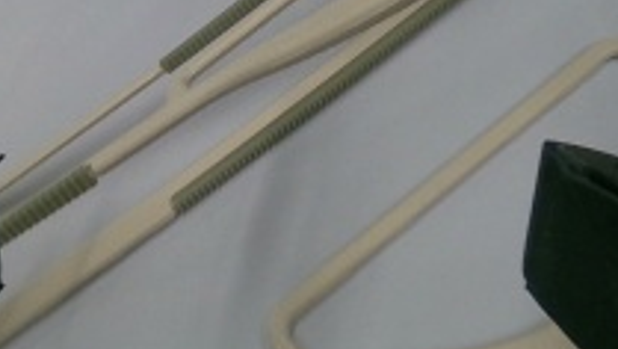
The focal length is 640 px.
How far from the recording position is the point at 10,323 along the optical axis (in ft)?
0.647

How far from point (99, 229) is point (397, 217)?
0.099m

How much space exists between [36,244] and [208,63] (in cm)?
9.3

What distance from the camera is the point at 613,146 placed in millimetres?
212

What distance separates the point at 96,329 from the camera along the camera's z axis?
7.77 inches

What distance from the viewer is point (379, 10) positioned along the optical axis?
24.8 cm

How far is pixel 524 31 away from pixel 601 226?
0.533 feet

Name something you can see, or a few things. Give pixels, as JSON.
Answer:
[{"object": "hangers", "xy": [368, 57]}]

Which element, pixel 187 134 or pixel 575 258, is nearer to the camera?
pixel 575 258

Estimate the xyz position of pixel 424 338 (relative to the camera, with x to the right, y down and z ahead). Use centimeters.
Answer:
(3.0, 4.5, 18.9)

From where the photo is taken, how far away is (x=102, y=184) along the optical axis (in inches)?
8.78

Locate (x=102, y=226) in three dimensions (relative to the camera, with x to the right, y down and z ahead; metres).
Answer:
(-0.072, 0.018, 0.215)

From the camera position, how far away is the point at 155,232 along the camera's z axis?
8.35 inches

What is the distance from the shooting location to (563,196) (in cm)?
9.5

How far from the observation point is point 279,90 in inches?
9.26

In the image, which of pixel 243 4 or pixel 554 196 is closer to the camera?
pixel 554 196

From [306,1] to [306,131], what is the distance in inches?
2.39
